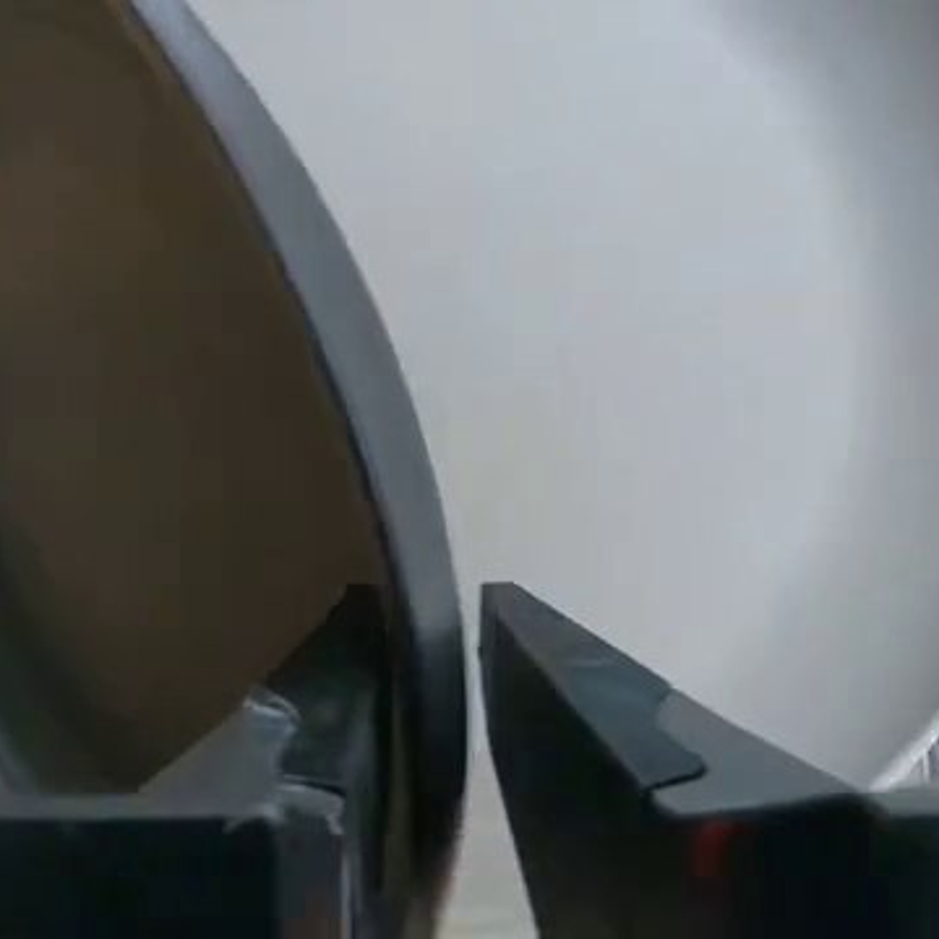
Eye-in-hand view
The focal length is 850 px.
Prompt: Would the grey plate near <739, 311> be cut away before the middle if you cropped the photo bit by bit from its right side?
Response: yes

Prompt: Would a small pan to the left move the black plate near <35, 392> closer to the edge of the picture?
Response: no

